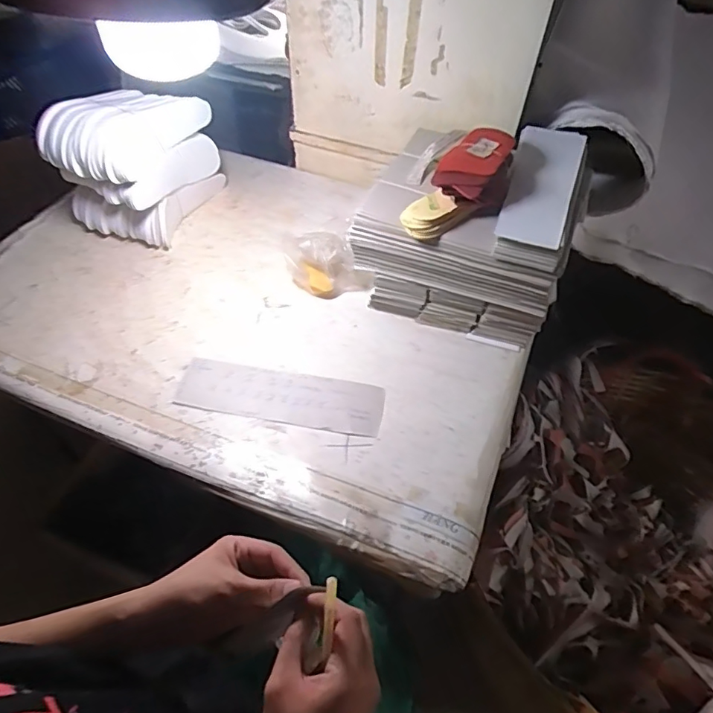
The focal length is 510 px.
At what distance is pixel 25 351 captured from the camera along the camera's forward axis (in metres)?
0.88

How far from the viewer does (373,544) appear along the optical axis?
65.9cm

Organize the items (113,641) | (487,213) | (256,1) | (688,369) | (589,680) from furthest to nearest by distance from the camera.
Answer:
(688,369) → (589,680) → (487,213) → (256,1) → (113,641)

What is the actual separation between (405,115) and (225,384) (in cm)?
62.6

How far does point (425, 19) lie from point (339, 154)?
352 millimetres

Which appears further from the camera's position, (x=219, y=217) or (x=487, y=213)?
(x=219, y=217)

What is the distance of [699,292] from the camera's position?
1.09 m

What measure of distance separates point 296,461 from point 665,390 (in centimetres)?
94.8

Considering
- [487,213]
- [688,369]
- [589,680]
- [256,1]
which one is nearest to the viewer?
[256,1]

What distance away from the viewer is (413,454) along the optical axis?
2.440ft

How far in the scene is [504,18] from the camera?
816 millimetres

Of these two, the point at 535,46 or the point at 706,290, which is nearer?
the point at 535,46

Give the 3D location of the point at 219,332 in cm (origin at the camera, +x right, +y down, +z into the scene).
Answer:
(-24.2, -4.3, 89.9)

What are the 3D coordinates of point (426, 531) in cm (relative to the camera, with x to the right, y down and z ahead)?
(9.3, 23.1, 67.2)

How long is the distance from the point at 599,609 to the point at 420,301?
2.369 ft

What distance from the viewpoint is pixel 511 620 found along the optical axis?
3.465ft

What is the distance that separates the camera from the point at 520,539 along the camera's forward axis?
42.91 inches

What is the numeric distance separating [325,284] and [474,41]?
48.1cm

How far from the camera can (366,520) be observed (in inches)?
26.76

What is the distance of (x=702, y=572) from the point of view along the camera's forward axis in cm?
111.8

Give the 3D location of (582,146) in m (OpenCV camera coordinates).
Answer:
(0.388, -0.360, 0.875)

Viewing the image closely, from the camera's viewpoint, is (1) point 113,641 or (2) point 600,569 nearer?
(1) point 113,641

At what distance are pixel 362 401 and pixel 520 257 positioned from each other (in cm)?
32.1
